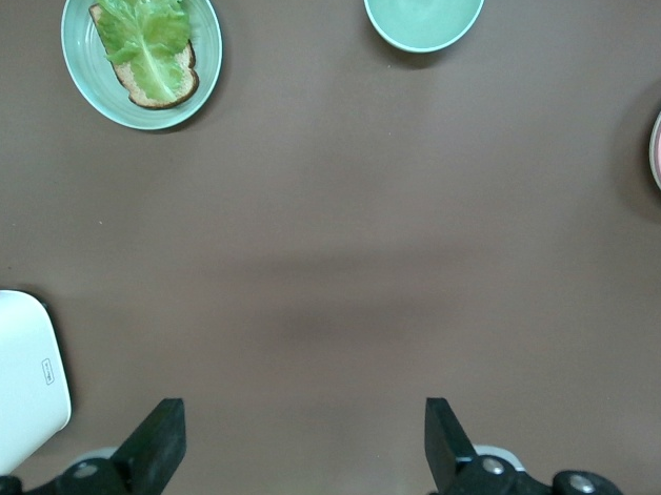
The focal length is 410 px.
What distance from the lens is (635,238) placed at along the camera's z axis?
541mm

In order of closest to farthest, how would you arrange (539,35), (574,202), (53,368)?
(539,35), (574,202), (53,368)

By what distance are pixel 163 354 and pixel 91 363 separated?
0.383ft

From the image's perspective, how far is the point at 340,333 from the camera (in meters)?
0.59

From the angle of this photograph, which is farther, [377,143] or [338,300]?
[338,300]

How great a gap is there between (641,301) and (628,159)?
0.648 feet

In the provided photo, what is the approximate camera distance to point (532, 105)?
514 millimetres

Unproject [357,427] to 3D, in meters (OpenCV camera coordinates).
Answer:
(0.041, 0.275, 0.617)

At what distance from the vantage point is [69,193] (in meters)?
0.56

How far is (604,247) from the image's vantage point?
0.55 meters

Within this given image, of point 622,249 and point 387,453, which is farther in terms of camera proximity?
point 387,453

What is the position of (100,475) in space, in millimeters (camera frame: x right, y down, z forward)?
(-58, 58, 102)

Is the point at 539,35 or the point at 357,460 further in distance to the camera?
the point at 357,460

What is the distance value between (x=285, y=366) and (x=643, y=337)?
51.2cm

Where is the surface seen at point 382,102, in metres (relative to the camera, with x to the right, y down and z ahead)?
(0.066, -0.185, 0.522)

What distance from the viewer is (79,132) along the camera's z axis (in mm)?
548

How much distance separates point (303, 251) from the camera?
1.854 ft

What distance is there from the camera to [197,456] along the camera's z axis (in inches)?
25.26

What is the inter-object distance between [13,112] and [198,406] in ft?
1.59

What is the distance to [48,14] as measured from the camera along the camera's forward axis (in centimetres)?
52.1

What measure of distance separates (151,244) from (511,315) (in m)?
0.52

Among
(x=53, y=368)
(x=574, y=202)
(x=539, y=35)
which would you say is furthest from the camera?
(x=53, y=368)

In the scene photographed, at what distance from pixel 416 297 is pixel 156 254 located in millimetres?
372
